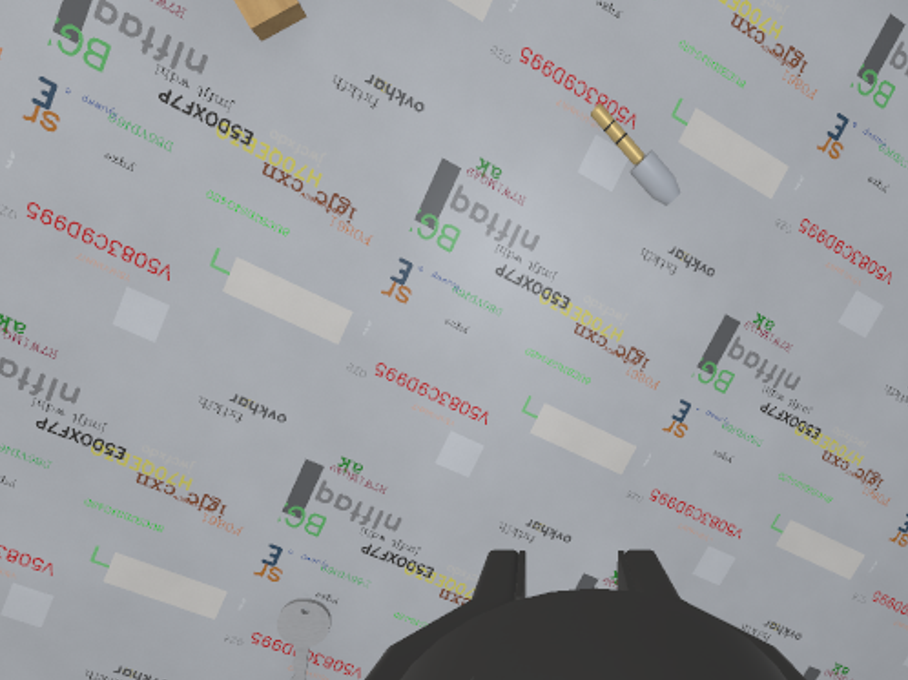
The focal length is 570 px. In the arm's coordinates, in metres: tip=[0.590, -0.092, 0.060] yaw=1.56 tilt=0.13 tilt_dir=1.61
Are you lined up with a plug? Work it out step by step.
Plug: pixel (644, 166)
Going straight down, the gripper lands at: (524, 438)
Gap right in the image ≈ 0.053 m
Gap up in the image ≈ 0.126 m
Image right, in the arm's axes = (cos(yaw), sin(yaw)) = (cos(1.56), sin(1.56)) = (0.011, 1.000)
Image up, in the arm's axes = (-sin(yaw), cos(yaw)) = (-1.000, 0.011)
Move = gap right × image right + gap up × image up = 0.053 × (0.011, 1.000) + 0.126 × (-1.000, 0.011) = (-0.125, 0.054) m
Target = tip + move = (0.590, -0.092) + (-0.125, 0.054) = (0.465, -0.038) m
Distance to move = √((-0.125)² + 0.054²) = 0.136 m
Lined up (within 0.02 m)? 0.136 ≥ 0.02, so no
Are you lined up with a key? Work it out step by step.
Key: pixel (303, 635)
Going straight down, the gripper lands at: (524, 438)
Gap right in the image ≈ -0.113 m
Gap up in the image ≈ -0.097 m
Image right, in the arm's axes = (cos(yaw), sin(yaw)) = (cos(1.56), sin(1.56)) = (0.011, 1.000)
Image up, in the arm's axes = (-sin(yaw), cos(yaw)) = (-1.000, 0.011)
Move = gap right × image right + gap up × image up = -0.113 × (0.011, 1.000) + (-0.097) × (-1.000, 0.011) = (0.096, -0.114) m
Target = tip + move = (0.590, -0.092) + (0.096, -0.114) = (0.686, -0.206) m
Distance to move = √(0.096² + (-0.114)²) = 0.149 m
Lined up (within 0.02 m)? 0.149 ≥ 0.02, so no
